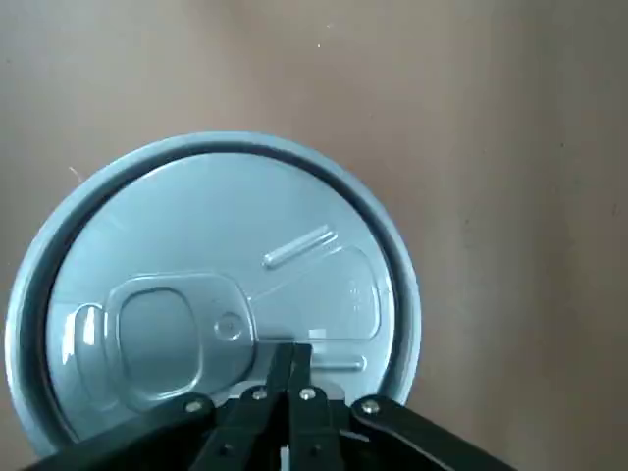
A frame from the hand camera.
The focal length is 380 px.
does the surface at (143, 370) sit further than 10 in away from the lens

No.

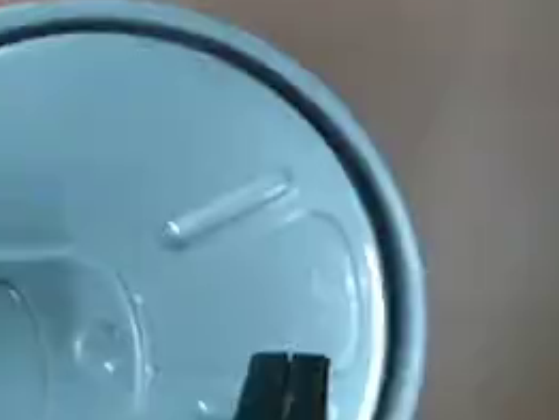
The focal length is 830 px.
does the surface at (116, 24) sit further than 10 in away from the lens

No.

